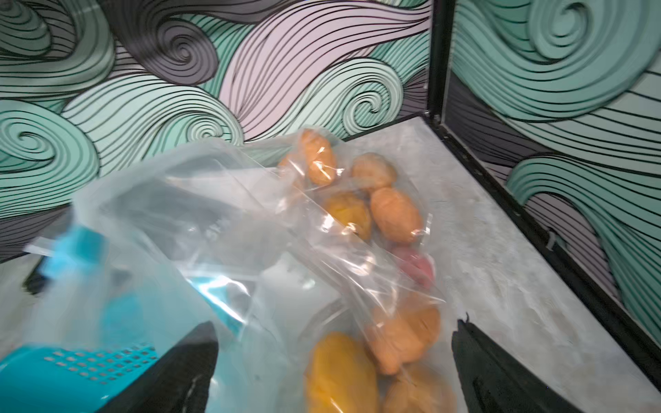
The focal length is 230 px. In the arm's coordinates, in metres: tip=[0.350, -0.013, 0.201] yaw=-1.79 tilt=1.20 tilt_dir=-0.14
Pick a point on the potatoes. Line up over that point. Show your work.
Potatoes: pixel (396, 214)
Where the gripper would land: (374, 390)
Offset right in the image ~ 0.049 m
Offset up in the image ~ 0.171 m
Image right, in the arm's axes = (cos(yaw), sin(yaw)) = (cos(-1.79), sin(-1.79)) = (-0.217, -0.976)
Image up, in the arm's axes = (-sin(yaw), cos(yaw)) = (0.976, -0.217)
Move = offset right * image right + offset up * image up = 0.049 * (-0.217, -0.976) + 0.171 * (0.976, -0.217) = (0.156, -0.085) m
Goal = tip + move = (0.350, -0.013) + (0.156, -0.085) = (0.506, -0.098) m
Distance to move = sqrt(0.156**2 + (-0.085)**2) = 0.178 m
Lined up before moving (within 0.02 m)? 0.178 >= 0.02, so no
